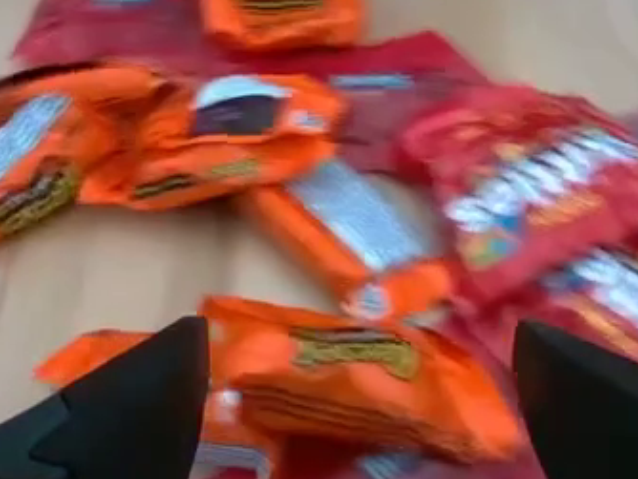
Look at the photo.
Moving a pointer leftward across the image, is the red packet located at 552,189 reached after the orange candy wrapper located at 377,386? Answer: No.
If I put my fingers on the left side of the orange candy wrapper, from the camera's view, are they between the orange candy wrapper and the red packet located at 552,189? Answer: No.
